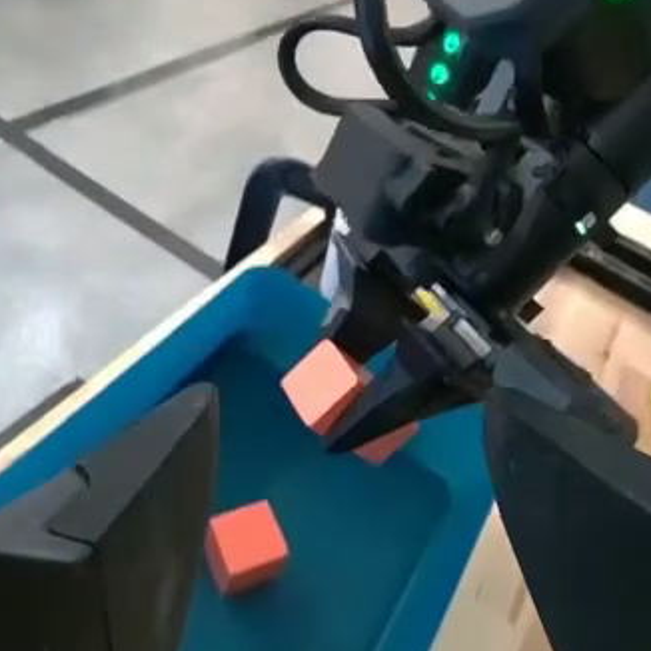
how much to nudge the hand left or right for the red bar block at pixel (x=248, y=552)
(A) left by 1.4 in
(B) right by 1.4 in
A

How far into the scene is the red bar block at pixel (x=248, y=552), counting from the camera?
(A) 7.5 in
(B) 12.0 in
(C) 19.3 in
B

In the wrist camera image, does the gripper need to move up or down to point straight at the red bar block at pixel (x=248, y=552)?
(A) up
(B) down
B

